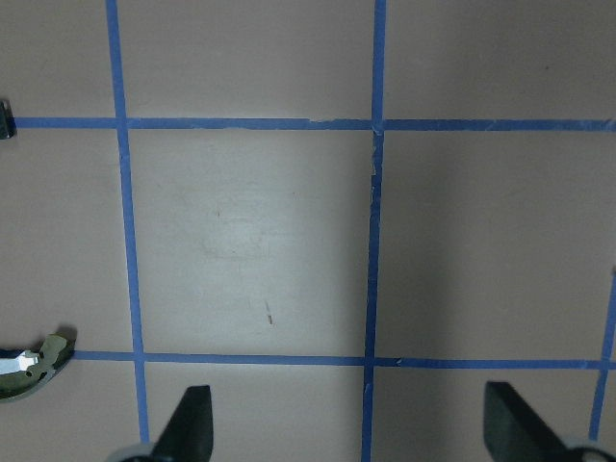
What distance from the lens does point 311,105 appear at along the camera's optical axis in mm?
411

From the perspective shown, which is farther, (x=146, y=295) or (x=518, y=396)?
(x=146, y=295)

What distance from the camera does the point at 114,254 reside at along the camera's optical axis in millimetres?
447

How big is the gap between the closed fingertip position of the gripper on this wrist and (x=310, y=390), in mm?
331

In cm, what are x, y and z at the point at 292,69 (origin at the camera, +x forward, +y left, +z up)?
(40.5, 1.7, 14.8)

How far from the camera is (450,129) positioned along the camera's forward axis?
413mm

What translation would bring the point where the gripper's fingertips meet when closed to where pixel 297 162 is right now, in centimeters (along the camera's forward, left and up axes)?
(26.2, 2.4, 12.4)

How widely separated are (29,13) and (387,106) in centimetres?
33.5

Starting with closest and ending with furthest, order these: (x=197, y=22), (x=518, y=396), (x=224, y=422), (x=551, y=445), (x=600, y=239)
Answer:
1. (x=551, y=445)
2. (x=518, y=396)
3. (x=197, y=22)
4. (x=600, y=239)
5. (x=224, y=422)

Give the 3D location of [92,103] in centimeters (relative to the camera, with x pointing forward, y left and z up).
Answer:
(41.6, 20.3, 12.1)

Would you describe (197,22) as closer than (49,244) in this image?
Yes

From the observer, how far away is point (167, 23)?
1.312ft

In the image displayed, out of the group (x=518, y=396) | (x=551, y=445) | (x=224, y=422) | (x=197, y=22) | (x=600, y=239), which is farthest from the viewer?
(x=224, y=422)

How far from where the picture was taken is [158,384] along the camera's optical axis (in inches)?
18.72

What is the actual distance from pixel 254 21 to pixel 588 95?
1.012 feet

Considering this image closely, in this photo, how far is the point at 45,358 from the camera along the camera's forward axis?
0.44m

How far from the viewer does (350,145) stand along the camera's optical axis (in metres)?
0.42

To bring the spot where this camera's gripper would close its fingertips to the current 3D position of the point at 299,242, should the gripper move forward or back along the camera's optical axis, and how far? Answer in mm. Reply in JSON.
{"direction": "forward", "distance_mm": 279}

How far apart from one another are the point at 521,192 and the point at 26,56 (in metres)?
0.48

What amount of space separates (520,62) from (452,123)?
0.255 ft

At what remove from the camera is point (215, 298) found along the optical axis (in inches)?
17.86

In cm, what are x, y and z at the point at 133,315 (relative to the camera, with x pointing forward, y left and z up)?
(46.0, 18.3, -8.5)

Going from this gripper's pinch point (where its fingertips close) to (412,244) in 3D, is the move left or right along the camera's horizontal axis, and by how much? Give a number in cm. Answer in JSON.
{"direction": "right", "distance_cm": 8.7}

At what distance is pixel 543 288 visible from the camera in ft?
1.45

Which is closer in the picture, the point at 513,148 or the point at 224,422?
the point at 513,148

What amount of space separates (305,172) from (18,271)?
30.9cm

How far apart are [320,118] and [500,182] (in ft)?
0.59
